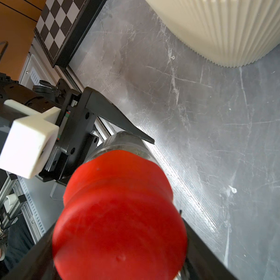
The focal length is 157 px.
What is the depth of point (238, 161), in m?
0.263
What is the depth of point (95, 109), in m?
0.162
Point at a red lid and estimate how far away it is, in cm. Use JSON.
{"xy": [119, 217], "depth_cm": 6.1}
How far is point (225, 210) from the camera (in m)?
0.279
